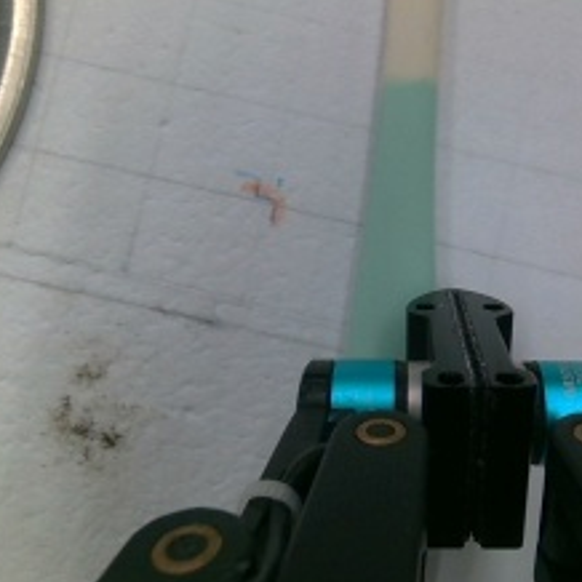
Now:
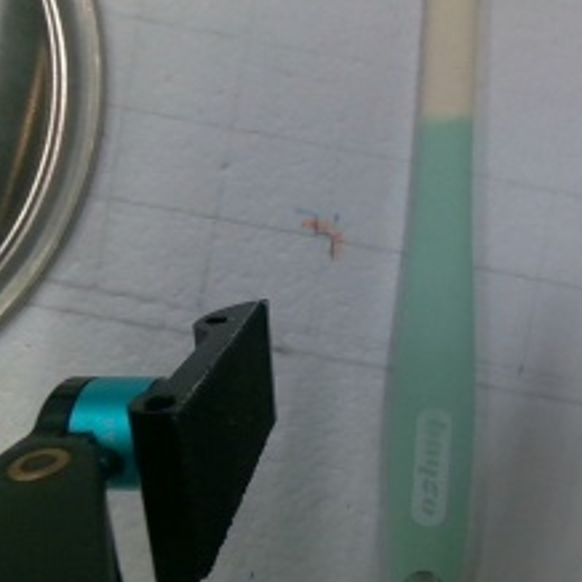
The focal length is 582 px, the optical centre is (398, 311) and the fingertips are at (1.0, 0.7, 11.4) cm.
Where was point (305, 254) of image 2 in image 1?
[244, 220]
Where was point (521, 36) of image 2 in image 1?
[485, 5]
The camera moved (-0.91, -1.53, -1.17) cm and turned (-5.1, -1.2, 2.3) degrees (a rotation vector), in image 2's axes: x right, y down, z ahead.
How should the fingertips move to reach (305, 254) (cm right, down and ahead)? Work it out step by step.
In image 1: (244, 220)
Lens distortion: small
With the camera's turn undone = (244, 220) rotated by (5.1, 1.2, -2.3) degrees = (250, 173)
Shift in y = 173 - 254 = -81 px
Pixels from centre = 173 - 311 = -138 px
Depth = (focal length × move down - pixels from centre × move ahead) / shift = (582 × (-1.53) - (-138) × (-1.17)) / (-81) = (-890.46 - 161.46) / (-81) = -1051.92 / (-81) = 13.0 cm
Right of the camera = (x - centre x) × depth / focal length = (305 - 398) × 13.0 / 582 = -2.1 cm
Down from the camera = (y - centre y) × depth / focal length = (254 - 311) × 13.0 / 582 = -1.3 cm
Offset = (right, down, depth) - fingertips = (-2.1, -1.3, 13.0) - (1.0, 0.7, 11.4) = (-3.1, -2.0, 1.6) cm
Would the fingertips close on that exact spot? no
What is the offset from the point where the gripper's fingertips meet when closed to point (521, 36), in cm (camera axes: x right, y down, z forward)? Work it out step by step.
In image 1: (485, 5)
Lens distortion: small
With the camera's turn undone = (485, 5) rotated by (5.1, 1.2, -2.3) degrees = (488, -69)
Shift in y = -69 - 36 = -105 px
Pixels from centre = -69 - 311 = -380 px
Depth = (focal length × move down - pixels from centre × move ahead) / shift = (582 × (-1.53) - (-380) × (-1.17)) / (-105) = (-890.46 - 444.6) / (-105) = -1335.06 / (-105) = 12.7 cm
Right of the camera = (x - centre x) × depth / focal length = (521 - 398) × 12.7 / 582 = 2.7 cm
Down from the camera = (y - centre y) × depth / focal length = (36 - 311) × 12.7 / 582 = -6.0 cm
Offset = (right, down, depth) - fingertips = (2.7, -6.0, 12.7) - (1.0, 0.7, 11.4) = (1.7, -6.7, 1.3) cm
Would the fingertips close on that exact spot? no
